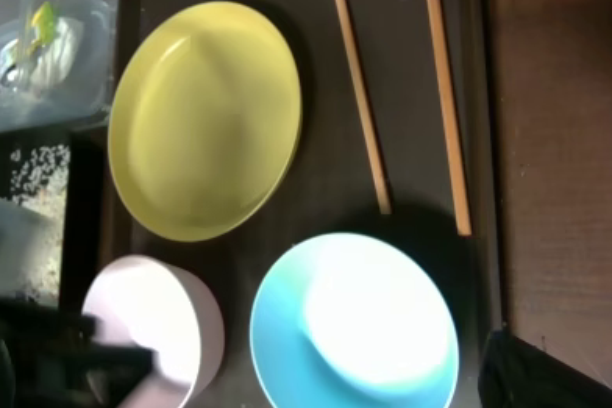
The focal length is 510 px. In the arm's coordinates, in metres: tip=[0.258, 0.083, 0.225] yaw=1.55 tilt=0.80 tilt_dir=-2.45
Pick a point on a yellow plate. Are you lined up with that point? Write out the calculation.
Yellow plate: pixel (203, 127)
Going straight down, the gripper lands at: (451, 312)
Gap right in the image ≈ -0.188 m
Gap up in the image ≈ 0.131 m
Image right, in the arm's axes = (cos(yaw), sin(yaw)) = (cos(1.55), sin(1.55)) = (0.021, 1.000)
Image up, in the arm's axes = (-sin(yaw), cos(yaw)) = (-1.000, 0.021)
Move = gap right × image right + gap up × image up = -0.188 × (0.021, 1.000) + 0.131 × (-1.000, 0.021) = (-0.135, -0.185) m
Goal = tip + move = (0.258, 0.083) + (-0.135, -0.185) = (0.123, -0.102) m
Length of the move = √((-0.135)² + (-0.185)²) = 0.229 m
Lined up (within 0.02 m)? 0.229 ≥ 0.02, so no
